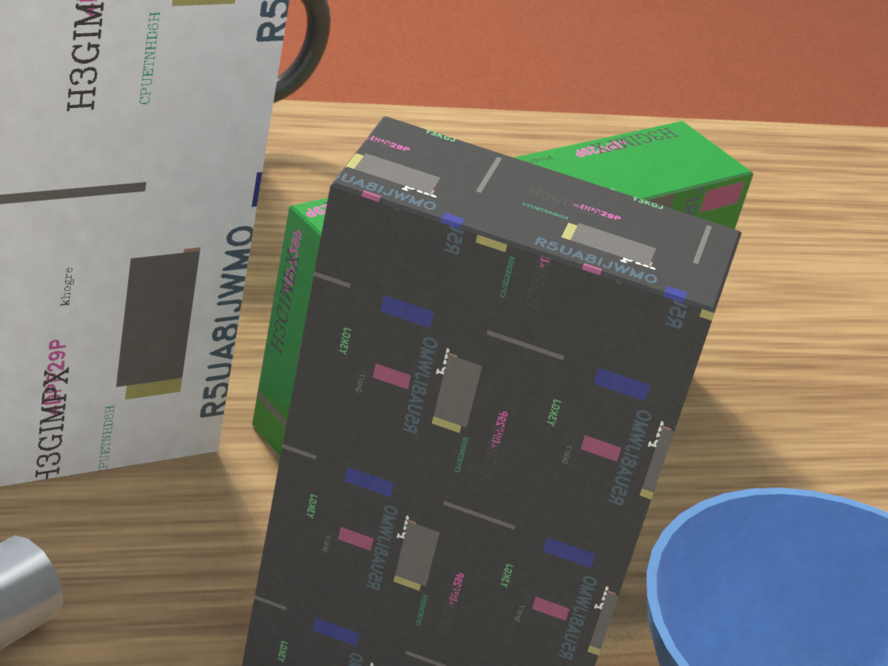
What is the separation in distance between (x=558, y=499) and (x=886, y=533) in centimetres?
17.3

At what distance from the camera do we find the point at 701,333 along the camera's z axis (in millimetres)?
427

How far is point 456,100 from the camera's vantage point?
2.293 m

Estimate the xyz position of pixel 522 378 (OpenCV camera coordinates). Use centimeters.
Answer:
(1.9, 1.1, 44.8)

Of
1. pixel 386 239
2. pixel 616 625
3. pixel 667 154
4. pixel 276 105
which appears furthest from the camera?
pixel 276 105

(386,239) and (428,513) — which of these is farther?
(428,513)

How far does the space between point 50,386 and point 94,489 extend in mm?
42

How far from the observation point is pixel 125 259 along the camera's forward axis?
554 millimetres

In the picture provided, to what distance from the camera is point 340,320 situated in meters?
0.455

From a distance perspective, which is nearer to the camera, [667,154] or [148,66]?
[148,66]

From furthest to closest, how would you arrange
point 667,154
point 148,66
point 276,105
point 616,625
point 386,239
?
point 276,105
point 667,154
point 616,625
point 148,66
point 386,239

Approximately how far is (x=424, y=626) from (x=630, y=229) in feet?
0.421

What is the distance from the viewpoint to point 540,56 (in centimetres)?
243.9

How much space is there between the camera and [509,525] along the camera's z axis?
0.472 meters

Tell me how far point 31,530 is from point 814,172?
446 millimetres

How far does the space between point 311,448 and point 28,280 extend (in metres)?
0.118

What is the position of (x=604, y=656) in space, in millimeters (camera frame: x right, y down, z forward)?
(51, 102, 577)

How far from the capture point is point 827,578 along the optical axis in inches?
23.51

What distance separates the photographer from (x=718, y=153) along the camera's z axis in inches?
26.31

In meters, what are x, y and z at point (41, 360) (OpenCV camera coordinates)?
(-0.123, 0.008, 0.562)

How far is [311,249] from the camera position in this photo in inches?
22.80

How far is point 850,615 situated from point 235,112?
10.00 inches
